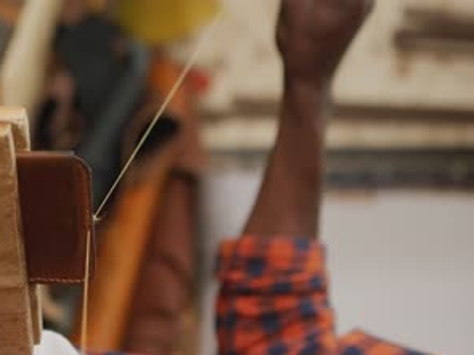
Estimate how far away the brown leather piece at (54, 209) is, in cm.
97.2
